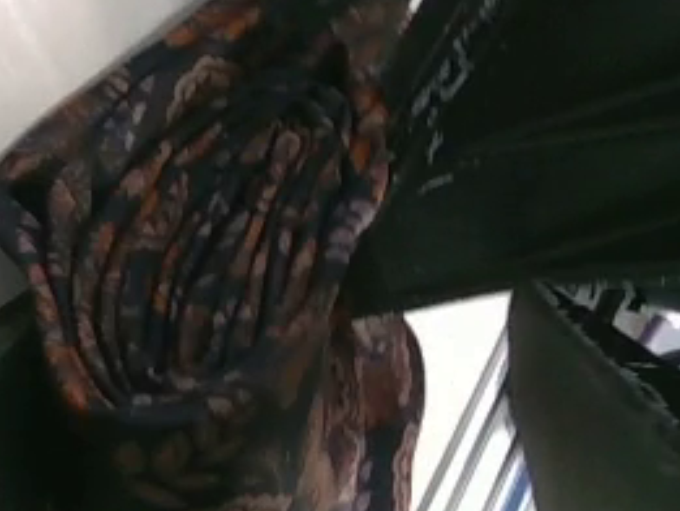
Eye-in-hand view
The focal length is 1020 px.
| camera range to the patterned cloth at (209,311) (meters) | 0.145 |
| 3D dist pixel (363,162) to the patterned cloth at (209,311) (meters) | 0.035 |
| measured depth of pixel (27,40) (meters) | 0.134 |
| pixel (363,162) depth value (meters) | 0.160 |
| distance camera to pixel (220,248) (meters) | 0.149 |
